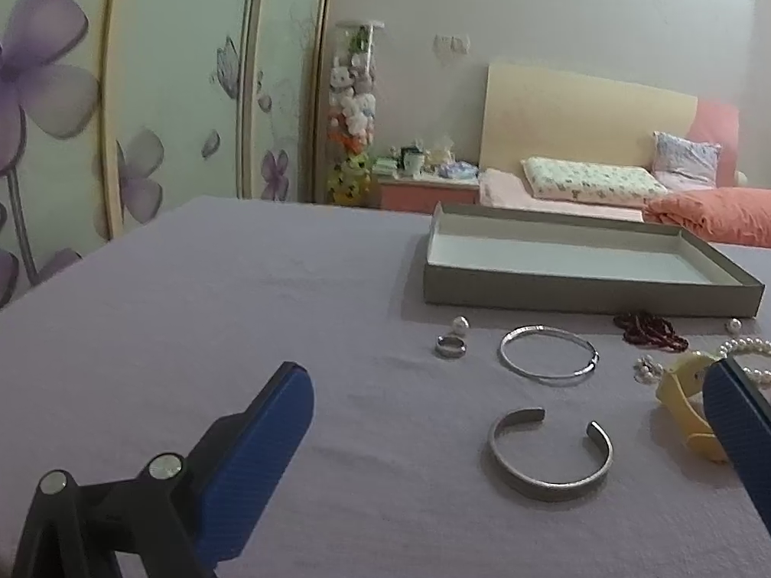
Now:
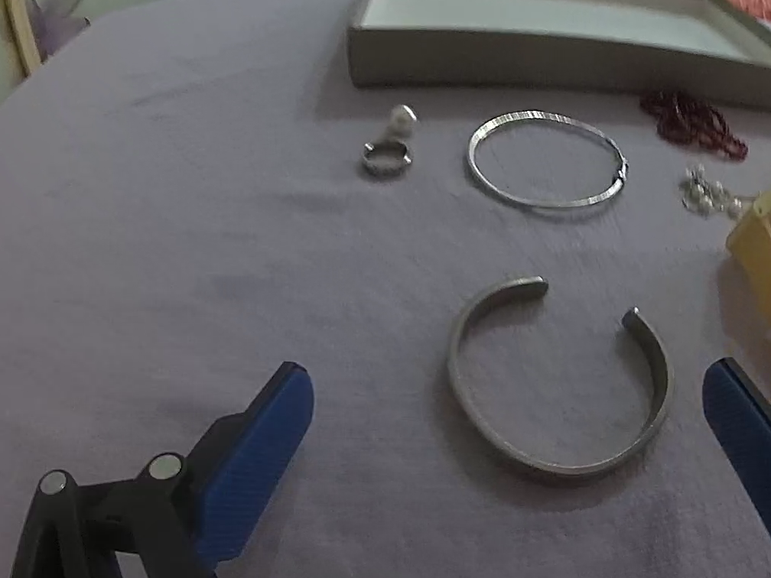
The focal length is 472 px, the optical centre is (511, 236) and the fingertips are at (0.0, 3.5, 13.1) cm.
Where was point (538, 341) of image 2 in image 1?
[538, 438]
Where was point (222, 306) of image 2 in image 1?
[355, 409]
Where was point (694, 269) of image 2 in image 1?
[636, 410]
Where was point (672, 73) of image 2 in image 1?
[640, 297]
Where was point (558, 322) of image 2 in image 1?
[550, 431]
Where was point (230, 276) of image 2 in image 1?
[358, 395]
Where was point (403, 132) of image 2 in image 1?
[460, 333]
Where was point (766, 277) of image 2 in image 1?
[679, 410]
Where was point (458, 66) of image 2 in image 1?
[494, 295]
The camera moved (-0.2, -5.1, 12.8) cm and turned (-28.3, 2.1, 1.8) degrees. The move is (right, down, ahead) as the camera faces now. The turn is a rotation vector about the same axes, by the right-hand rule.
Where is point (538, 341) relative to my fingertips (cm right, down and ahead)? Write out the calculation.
In image 1: (538, 438)
Lens distortion: too large to triangulate
Depth ≈ 14.6 cm
Right of the camera = (x − centre x) × depth ÷ focal length = (538 − 511) × 14.6 ÷ 472 = 0.8 cm
Down from the camera = (y − centre y) × depth ÷ focal length = (341 − 236) × 14.6 ÷ 472 = 3.2 cm
From the fingertips = (right, down, depth) − fingertips = (0.8, 3.2, 14.6) − (0.0, 3.5, 13.1) = (0.8, -0.3, 1.5) cm
Between the fingers? no
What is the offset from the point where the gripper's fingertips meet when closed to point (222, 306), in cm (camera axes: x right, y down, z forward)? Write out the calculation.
In image 1: (355, 409)
Lens distortion: too large to triangulate
Depth ≈ 13.8 cm
Right of the camera ≈ -9.8 cm
Down from the camera ≈ 2.4 cm
From the fingertips = (right, down, depth) − fingertips = (-9.8, 2.4, 13.8) − (0.0, 3.5, 13.1) = (-9.8, -1.1, 0.7) cm
Between the fingers? no
